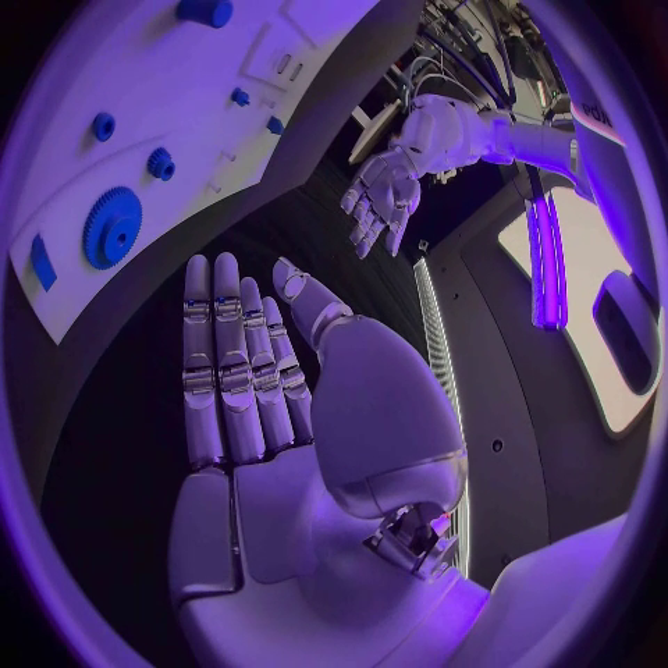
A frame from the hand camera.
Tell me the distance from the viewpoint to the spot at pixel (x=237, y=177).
Approximately 0.24 m

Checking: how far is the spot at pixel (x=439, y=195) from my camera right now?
Approximately 2.43 m

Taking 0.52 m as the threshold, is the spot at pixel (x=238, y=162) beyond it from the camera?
Nope

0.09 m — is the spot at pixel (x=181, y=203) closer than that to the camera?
Nope

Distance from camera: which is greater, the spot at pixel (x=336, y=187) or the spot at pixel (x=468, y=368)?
The spot at pixel (x=336, y=187)

